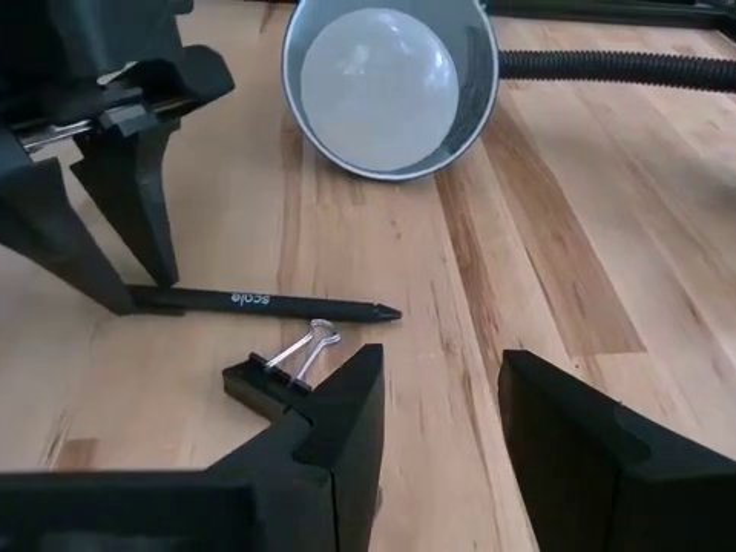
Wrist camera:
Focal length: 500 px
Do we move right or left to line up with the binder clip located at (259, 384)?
left
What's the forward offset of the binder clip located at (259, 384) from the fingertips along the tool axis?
3.2in
